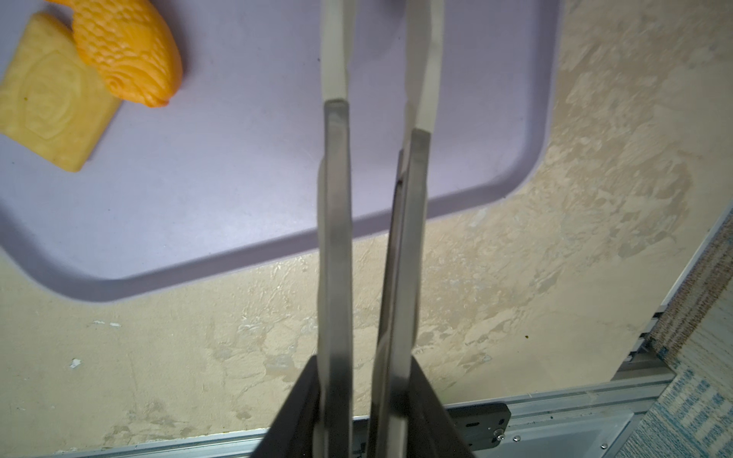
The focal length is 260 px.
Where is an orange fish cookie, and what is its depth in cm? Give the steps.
Position in the image: (123, 39)
Edge pixels: (87, 64), (164, 21)
Span in the image = √((164 − 87)² + (64 − 21)²) = 88 px
Actual span ≈ 3.7 cm
Depth = focal length × actual span / span in the image = 260 × 3.7 / 88 = 10.9 cm
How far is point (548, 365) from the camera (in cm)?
27.5
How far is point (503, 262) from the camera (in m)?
0.205
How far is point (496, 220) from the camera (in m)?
0.188
